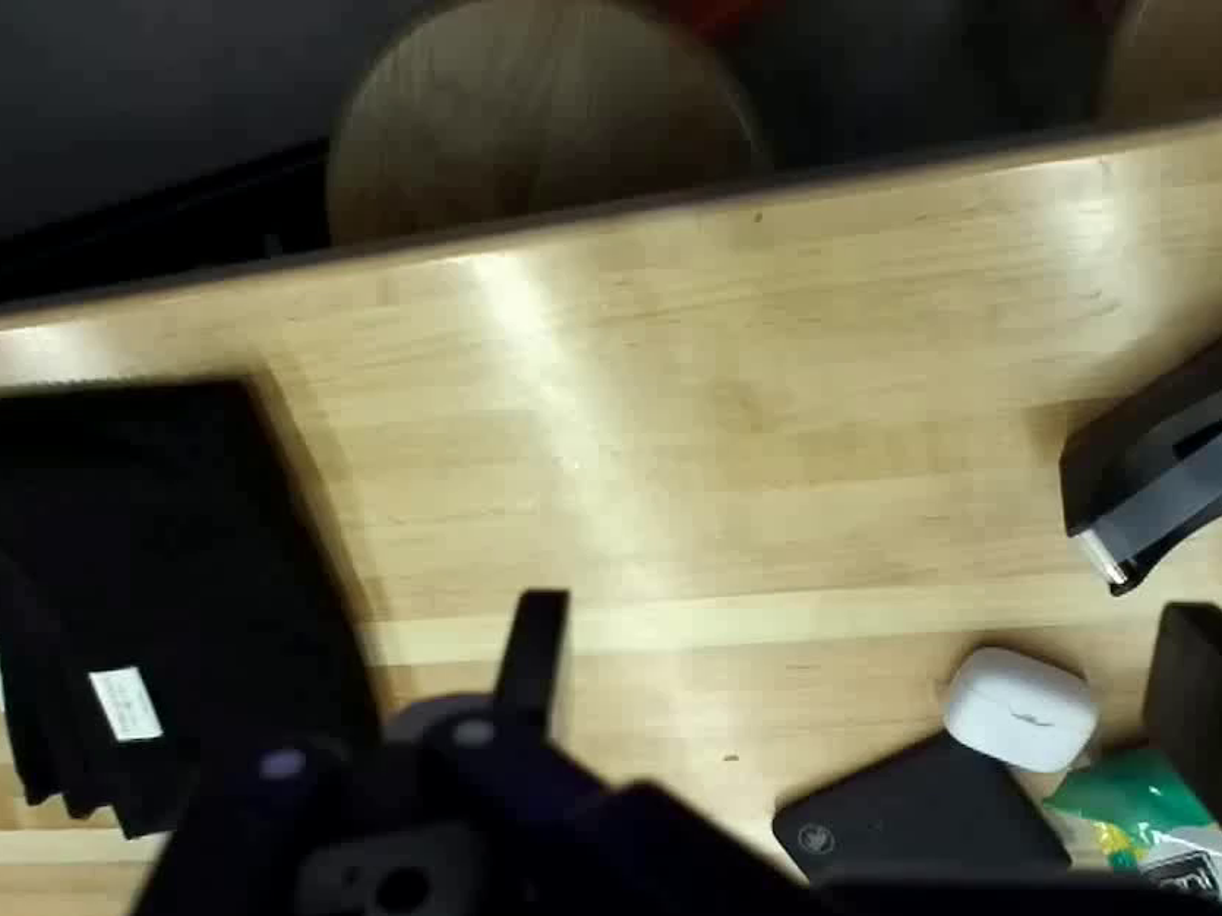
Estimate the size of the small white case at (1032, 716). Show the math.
Physical size: about 6.6 cm
Endpoints: (953, 679), (1091, 744)
Size in the image = sqrt((1091 - 953)^2 + (744 - 679)^2) = 153 px
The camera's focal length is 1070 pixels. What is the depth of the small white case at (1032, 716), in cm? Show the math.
Distance from the camera = focal length * physical size / size in the image = 1070 * 6.6 / 153 = 46.2 cm
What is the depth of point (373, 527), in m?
0.52
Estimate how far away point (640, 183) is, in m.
0.76
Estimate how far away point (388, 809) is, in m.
0.11
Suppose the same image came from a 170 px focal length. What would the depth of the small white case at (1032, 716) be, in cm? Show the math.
Distance from the camera = focal length * physical size / size in the image = 170 * 6.6 / 153 = 7.3 cm
